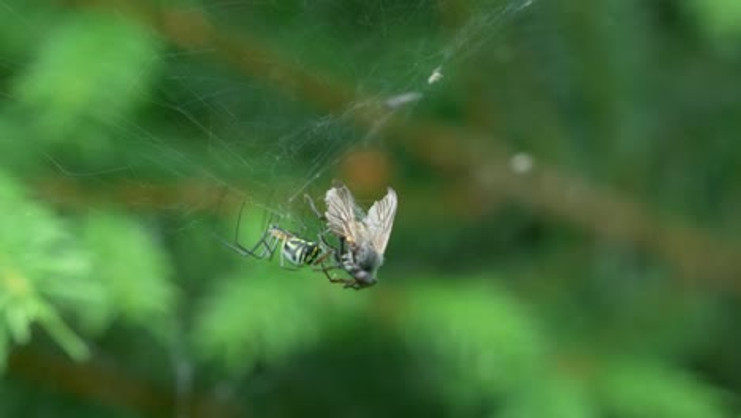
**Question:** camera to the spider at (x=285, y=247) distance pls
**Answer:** ~17.4 centimetres

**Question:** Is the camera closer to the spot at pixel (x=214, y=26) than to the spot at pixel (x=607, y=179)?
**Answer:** yes

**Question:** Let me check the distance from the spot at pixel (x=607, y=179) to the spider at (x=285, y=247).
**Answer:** ~8.4 centimetres

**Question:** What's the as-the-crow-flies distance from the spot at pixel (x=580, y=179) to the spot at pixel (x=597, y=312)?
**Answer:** ~2.1 centimetres

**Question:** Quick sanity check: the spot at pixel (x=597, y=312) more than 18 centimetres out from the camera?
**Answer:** yes

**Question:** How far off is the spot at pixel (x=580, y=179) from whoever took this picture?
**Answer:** ~23.9 centimetres

